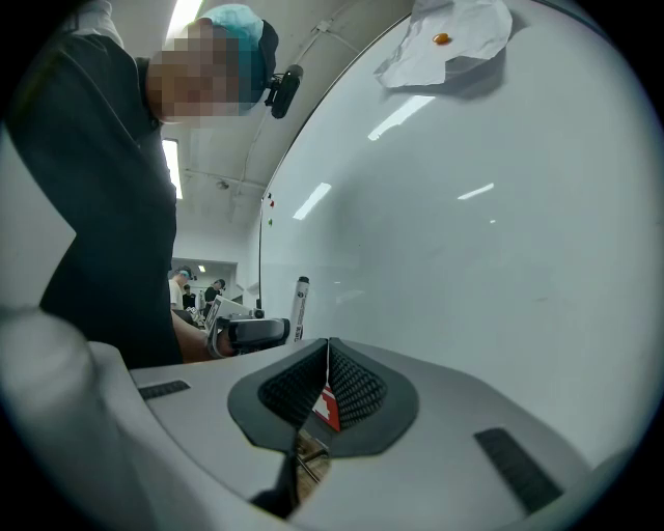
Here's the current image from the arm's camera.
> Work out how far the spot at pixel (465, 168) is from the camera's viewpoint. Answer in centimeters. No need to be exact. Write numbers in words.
Eleven centimetres
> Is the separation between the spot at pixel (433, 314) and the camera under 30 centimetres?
Yes
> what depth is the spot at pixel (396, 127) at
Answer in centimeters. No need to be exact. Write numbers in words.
Seventeen centimetres
